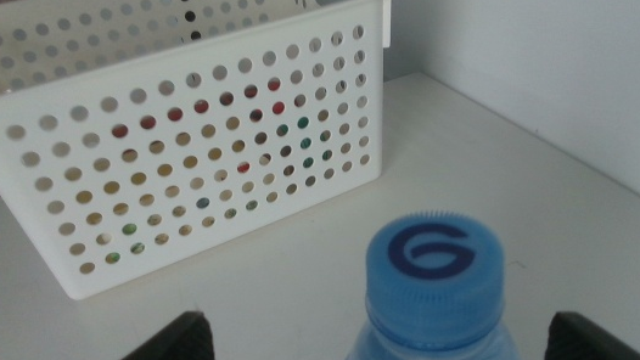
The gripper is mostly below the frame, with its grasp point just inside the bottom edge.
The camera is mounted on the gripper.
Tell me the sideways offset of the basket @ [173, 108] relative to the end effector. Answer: Left 4.3 in.
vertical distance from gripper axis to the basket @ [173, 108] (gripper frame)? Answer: Up 0.6 in.
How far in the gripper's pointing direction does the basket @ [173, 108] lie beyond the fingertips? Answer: Roughly 8.3 in.
